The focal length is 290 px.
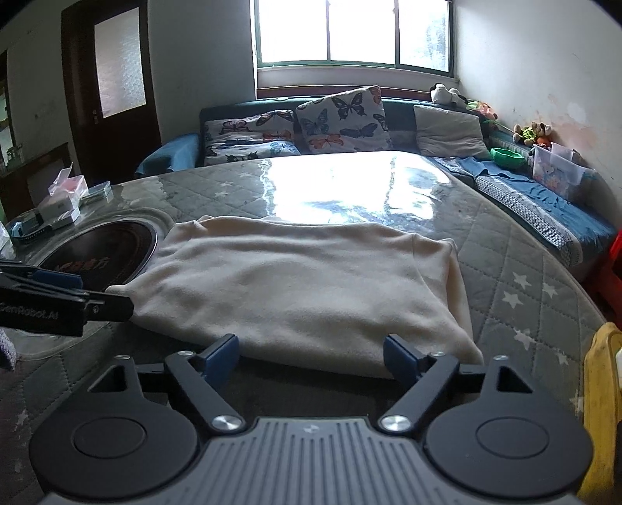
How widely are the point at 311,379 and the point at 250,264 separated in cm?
10.0

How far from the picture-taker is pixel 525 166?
59.19 inches

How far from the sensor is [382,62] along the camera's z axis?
2.264 metres

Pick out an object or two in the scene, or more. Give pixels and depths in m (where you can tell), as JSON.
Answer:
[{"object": "dark wooden door", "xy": [113, 85], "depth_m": 1.694}, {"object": "green-framed window", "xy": [352, 33]}]

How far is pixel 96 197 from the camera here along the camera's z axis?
47.0 centimetres

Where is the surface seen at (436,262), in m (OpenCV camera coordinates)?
(0.098, -0.006, 0.211)

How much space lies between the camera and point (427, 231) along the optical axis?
0.306m

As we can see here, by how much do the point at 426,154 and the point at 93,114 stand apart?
2822 millimetres

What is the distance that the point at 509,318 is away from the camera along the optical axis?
7.67 inches

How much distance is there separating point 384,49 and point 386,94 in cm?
65.3

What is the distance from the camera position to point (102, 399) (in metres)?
0.054

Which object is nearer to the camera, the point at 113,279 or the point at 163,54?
the point at 113,279

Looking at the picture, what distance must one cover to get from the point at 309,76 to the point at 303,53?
310 mm

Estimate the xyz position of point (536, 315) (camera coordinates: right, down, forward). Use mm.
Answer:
(197, 40, 193)

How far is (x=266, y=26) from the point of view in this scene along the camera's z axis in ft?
6.384

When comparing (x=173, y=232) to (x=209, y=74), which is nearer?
(x=173, y=232)

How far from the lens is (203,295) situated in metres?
0.193

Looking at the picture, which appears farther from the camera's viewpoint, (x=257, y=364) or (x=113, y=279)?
(x=113, y=279)
